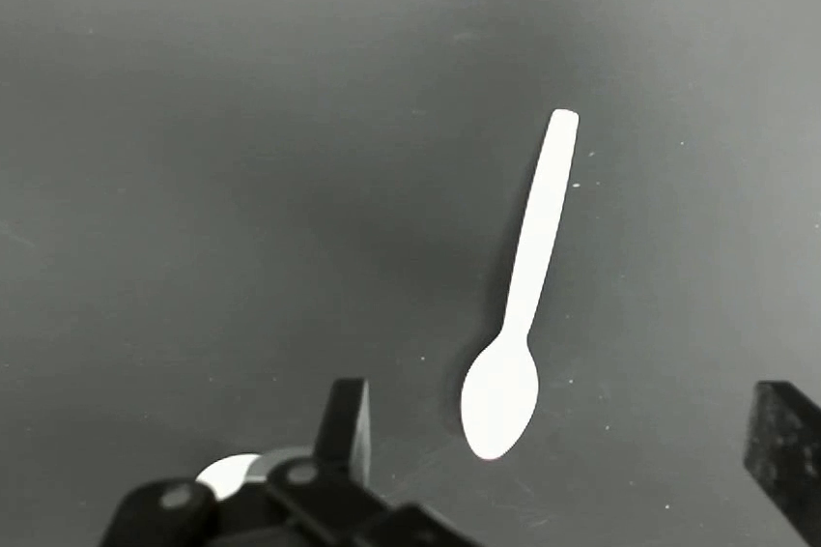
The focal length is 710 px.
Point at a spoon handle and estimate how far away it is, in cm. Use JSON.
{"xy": [548, 189], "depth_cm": 28.1}
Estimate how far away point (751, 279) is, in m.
0.30
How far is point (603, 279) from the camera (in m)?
0.30
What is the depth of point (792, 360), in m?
0.31
